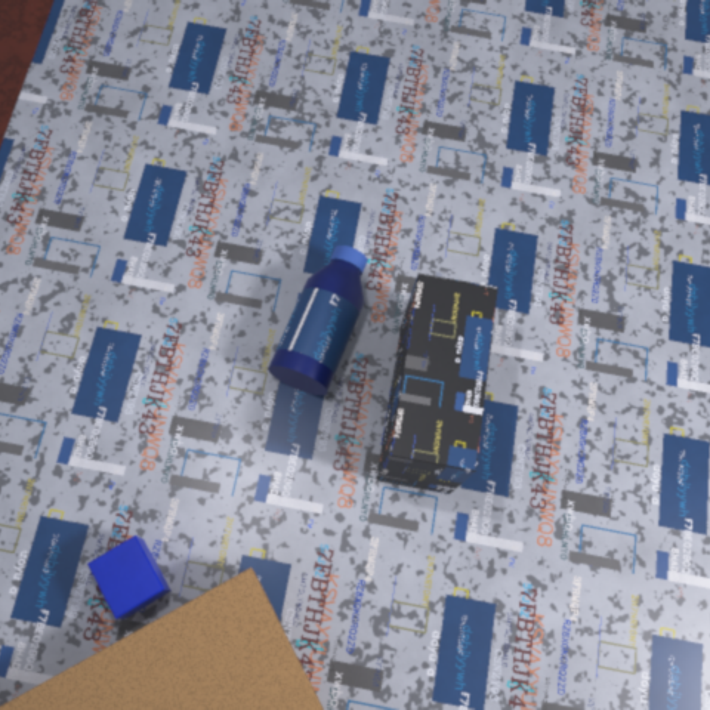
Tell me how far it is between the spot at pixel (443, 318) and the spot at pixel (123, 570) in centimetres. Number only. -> 29.8
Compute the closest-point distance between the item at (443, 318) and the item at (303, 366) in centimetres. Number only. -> 3.5
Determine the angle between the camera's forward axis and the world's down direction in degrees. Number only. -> 19
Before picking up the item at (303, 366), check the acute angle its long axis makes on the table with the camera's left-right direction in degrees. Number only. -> 69
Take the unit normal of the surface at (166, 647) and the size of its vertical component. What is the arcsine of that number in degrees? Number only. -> 90
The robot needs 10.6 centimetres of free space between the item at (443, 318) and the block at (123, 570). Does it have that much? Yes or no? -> Yes.
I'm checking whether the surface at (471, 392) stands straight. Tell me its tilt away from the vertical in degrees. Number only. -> 90
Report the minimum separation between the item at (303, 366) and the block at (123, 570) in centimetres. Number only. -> 16.4
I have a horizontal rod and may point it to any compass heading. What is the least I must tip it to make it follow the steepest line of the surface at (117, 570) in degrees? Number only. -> 0
